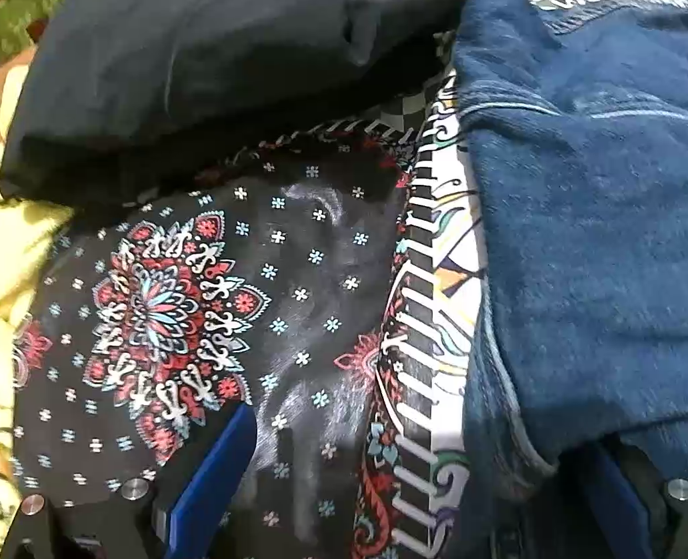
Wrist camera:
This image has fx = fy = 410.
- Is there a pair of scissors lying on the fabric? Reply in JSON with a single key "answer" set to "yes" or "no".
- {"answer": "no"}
- The black garment at pixel column 194, row 31 is less than 0.07 meters from camera, true? Write 1 for yes and 0 for no.
- 0
- the depth at pixel column 663, row 75? Measure in metres.
- 0.126 meters
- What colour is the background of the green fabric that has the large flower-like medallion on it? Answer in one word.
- Black
- In this picture, how far from the camera is pixel column 119, row 95? Measure in metres.
- 0.138 meters
- Now determine: pixel column 547, row 5 or pixel column 174, row 45, which is farther from the camera?
- Pixel column 547, row 5
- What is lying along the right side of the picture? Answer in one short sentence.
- It is a folded piece of blue denim clothing.
